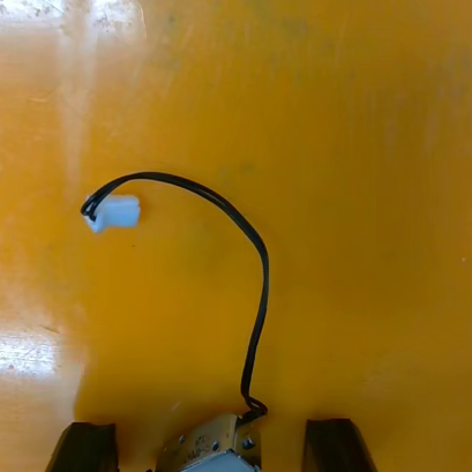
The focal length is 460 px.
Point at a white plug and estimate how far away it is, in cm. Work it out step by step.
Position in the image: (112, 209)
Endpoints: (84, 217), (139, 207)
Apparent span = √((139 - 84)² + (217 - 207)²) = 56 px
Physical span ≈ 1.0 cm
Depth = focal length · physical span / apparent span = 460 · 1.0 / 56 = 8.2 cm
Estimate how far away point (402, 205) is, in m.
0.08
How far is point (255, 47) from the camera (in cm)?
7.5
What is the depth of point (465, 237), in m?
0.09
